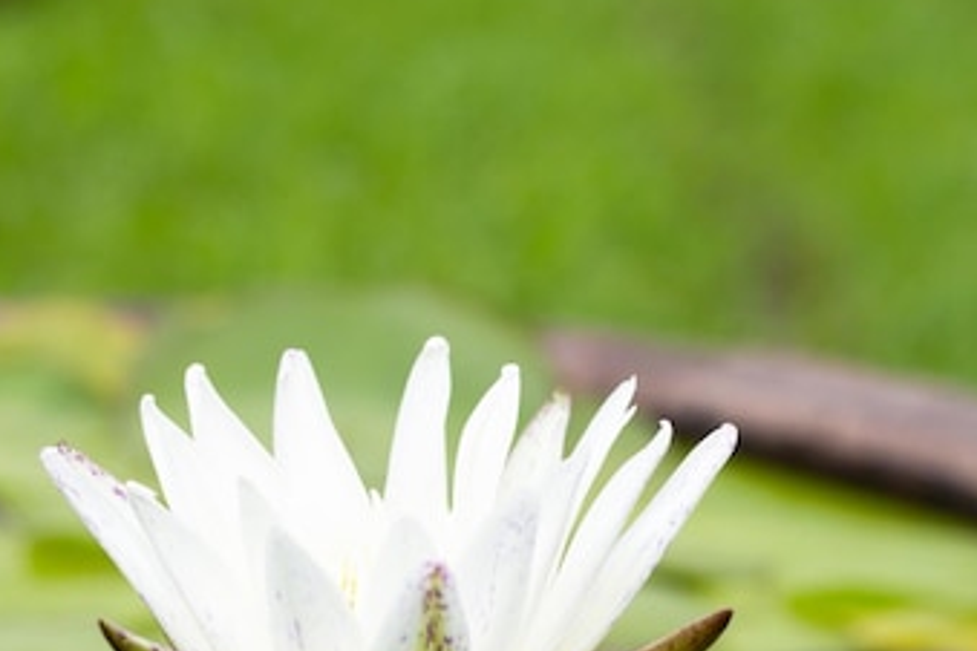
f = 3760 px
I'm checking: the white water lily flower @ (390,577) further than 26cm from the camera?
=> Yes
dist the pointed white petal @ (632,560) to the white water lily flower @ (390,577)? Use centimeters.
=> Approximately 4.0cm.
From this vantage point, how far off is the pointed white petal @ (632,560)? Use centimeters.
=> Its depth is about 58.5cm.
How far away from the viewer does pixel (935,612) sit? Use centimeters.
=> I'd say 99.9cm.
